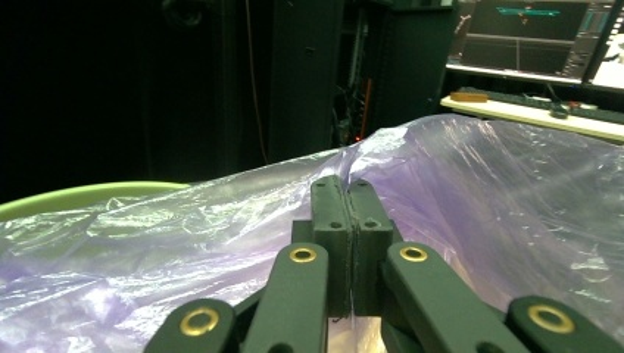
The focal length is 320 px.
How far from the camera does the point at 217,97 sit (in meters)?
1.49

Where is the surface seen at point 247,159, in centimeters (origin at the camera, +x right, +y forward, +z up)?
(-33.1, 167.7, 8.9)

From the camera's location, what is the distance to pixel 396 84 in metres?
1.78

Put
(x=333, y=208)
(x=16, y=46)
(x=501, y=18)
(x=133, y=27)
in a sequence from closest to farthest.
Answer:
(x=333, y=208) < (x=16, y=46) < (x=133, y=27) < (x=501, y=18)

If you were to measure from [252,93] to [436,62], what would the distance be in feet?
2.93

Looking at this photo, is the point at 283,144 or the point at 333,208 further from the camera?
the point at 283,144

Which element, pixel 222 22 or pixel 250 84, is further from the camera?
pixel 250 84

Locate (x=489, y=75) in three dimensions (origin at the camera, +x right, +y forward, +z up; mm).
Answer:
(868, 1550, 492)

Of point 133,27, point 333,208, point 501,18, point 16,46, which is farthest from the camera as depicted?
point 501,18

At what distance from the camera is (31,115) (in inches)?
42.63

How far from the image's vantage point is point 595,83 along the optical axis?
4.544 feet

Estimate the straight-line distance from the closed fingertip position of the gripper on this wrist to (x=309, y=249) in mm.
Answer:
44

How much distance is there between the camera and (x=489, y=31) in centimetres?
150.2

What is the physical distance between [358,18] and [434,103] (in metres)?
0.73

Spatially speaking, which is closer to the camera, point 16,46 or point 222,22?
point 16,46

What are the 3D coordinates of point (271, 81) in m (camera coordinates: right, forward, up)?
(-0.196, 1.578, 0.468)

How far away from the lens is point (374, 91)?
1986 millimetres

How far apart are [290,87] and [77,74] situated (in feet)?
2.84

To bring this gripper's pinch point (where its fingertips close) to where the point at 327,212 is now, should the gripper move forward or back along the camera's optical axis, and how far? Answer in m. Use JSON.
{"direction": "back", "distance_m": 0.028}

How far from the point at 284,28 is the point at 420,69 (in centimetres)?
70.4

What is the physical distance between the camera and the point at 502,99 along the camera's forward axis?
56.46 inches

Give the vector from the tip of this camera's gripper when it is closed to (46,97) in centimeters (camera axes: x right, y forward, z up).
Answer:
(-92.4, 98.5, 27.9)

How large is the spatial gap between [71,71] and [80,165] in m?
0.35

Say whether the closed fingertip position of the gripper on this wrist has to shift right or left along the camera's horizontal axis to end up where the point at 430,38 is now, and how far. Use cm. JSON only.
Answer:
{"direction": "right", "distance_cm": 57.7}

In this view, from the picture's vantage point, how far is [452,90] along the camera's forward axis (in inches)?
64.42

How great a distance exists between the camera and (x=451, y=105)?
4.360 ft

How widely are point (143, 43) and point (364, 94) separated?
1.26m
